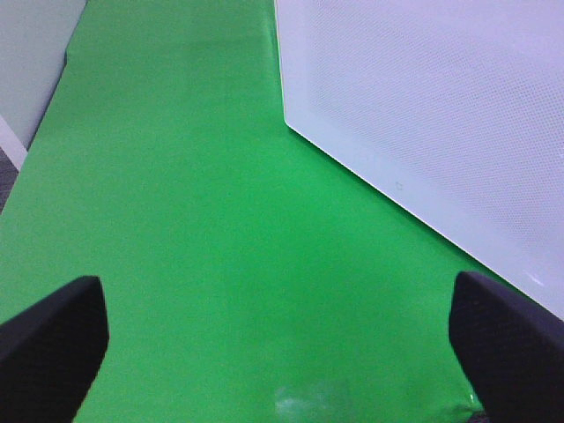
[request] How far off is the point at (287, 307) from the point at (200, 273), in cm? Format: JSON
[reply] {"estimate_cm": 9.4}
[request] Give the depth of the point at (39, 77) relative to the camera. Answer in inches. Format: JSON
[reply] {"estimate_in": 24.6}
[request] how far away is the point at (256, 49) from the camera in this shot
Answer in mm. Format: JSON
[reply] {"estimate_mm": 685}
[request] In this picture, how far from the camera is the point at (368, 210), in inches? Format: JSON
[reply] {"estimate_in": 18.4}
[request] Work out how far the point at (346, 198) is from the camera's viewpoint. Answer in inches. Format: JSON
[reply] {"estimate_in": 18.9}
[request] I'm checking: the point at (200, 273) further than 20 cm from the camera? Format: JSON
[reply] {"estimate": true}
